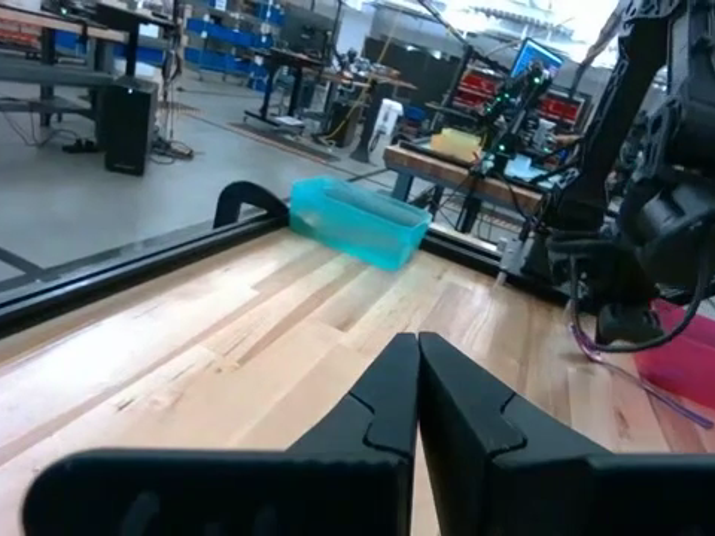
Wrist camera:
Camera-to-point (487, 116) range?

2.00 m

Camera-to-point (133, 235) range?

2.49 m

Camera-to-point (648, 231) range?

0.40 m

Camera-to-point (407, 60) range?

4.99 m

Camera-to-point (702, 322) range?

0.60 m

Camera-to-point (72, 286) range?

0.40 m

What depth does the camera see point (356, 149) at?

5.38 m

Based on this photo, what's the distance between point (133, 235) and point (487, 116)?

1.81 m

